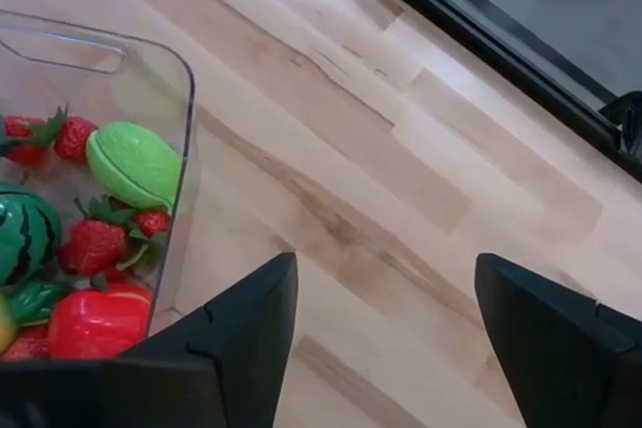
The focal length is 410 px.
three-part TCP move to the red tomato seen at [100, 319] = Left 0.155 m, down 0.087 m, forward 0.092 m.
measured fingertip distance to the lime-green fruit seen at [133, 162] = 0.228 m.
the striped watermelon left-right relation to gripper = Left.
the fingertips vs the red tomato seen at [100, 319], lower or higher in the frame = Higher.
